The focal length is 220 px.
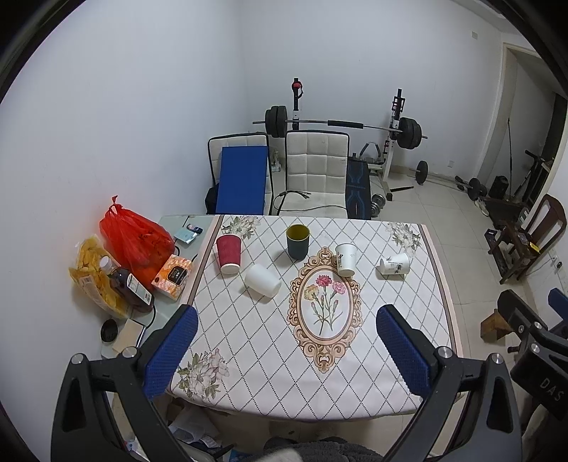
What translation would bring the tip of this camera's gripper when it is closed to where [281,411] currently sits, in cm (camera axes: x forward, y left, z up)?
(28.6, 1.0, -37.9)

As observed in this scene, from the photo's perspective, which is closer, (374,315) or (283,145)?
(374,315)

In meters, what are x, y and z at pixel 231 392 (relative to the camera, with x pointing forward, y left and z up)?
(0.451, 0.138, -0.386)

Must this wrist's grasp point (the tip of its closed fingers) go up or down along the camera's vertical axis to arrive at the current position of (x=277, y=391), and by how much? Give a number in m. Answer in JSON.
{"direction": "down", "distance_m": 0.340}

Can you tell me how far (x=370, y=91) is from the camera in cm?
172.4

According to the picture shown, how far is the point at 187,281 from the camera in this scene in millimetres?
673

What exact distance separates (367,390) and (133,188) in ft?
3.408

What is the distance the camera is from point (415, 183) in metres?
2.262

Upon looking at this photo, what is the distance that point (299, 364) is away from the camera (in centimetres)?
50.1

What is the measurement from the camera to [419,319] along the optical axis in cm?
54.6

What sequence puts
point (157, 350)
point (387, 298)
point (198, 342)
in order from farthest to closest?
point (387, 298), point (198, 342), point (157, 350)

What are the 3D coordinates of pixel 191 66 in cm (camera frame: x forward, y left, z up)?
(83.5, 52.6, 97.7)

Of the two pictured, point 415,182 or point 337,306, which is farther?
point 415,182

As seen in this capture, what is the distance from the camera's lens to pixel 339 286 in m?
0.649

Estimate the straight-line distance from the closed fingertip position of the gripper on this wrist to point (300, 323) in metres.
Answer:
0.490

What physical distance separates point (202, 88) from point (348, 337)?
4.787 ft

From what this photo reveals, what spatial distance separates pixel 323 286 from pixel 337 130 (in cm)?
200.1

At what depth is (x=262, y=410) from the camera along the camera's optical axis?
16.52 inches

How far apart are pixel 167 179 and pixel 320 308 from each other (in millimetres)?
894

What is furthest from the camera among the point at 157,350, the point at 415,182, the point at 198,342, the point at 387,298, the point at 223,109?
the point at 415,182

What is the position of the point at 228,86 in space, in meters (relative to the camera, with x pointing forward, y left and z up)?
(1.360, 0.446, 1.217)

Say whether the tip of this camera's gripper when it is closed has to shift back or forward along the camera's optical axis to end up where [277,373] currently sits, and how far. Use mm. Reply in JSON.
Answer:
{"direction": "forward", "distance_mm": 356}

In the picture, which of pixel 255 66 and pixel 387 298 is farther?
pixel 255 66

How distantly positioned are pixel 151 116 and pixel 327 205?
3.664 feet

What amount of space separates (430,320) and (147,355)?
2.361ft

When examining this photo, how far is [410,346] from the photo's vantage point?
0.076m

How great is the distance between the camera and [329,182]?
1394mm
